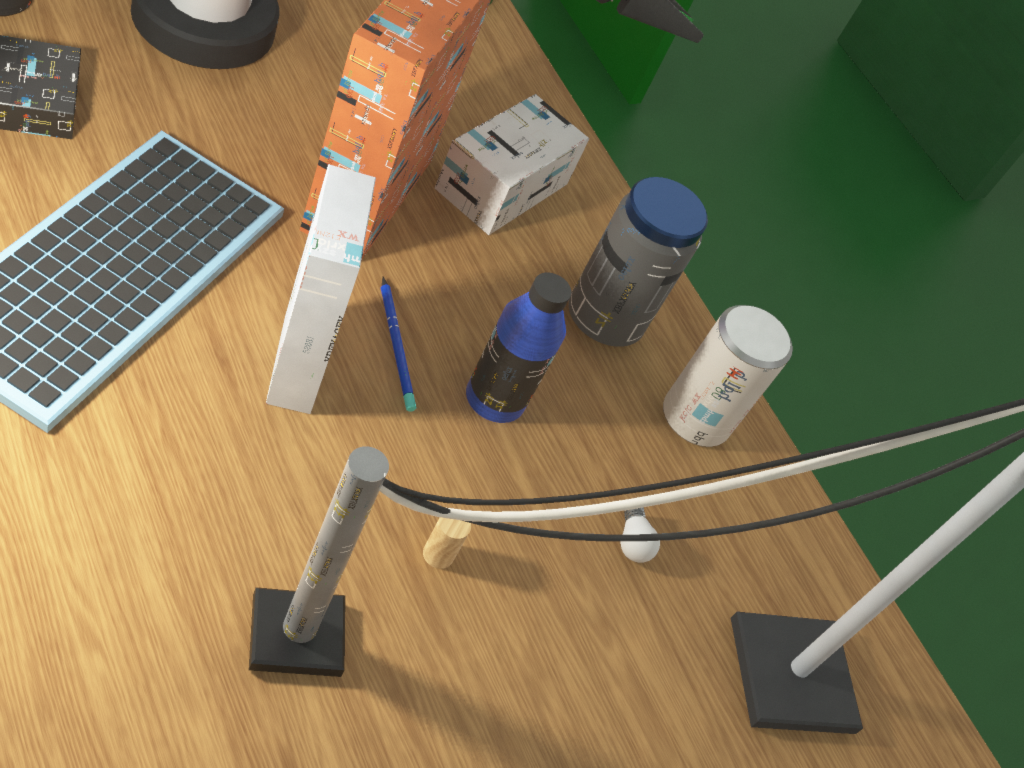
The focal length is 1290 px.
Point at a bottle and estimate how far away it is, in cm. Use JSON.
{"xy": [520, 350], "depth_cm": 99.4}
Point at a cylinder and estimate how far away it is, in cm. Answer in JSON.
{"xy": [445, 542], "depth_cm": 93.5}
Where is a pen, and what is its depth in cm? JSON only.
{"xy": [398, 346], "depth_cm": 107.0}
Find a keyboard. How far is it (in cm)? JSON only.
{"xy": [116, 271], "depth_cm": 101.3}
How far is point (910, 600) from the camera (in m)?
2.297
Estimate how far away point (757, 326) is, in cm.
105.3
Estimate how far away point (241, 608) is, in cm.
89.4
